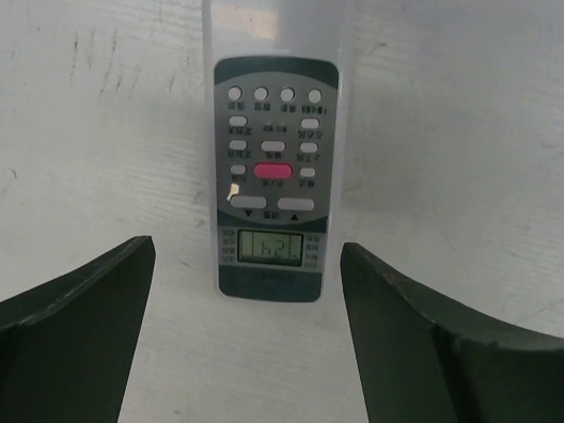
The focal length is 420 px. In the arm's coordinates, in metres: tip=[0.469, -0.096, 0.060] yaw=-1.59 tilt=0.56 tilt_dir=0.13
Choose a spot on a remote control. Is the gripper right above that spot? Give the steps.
Remote control: pixel (277, 30)
Going straight down, the gripper lands at: (254, 220)
Error right in the picture ≈ 0.009 m
Error up in the picture ≈ 0.074 m
Picture right, in the arm's axes = (cos(yaw), sin(yaw)) = (cos(-1.59), sin(-1.59)) = (-0.019, -1.000)
Picture up, in the arm's axes = (-sin(yaw), cos(yaw)) = (1.000, -0.019)
Move = error right · picture right + error up · picture up = 0.009 · (-0.019, -1.000) + 0.074 · (1.000, -0.019) = (0.074, -0.010) m
New position = tip + move = (0.469, -0.096) + (0.074, -0.010) = (0.543, -0.106) m
Length of the move = √(0.074² + (-0.010)²) = 0.075 m
Lined up (within 0.02 m)? 0.075 ≥ 0.02, so no
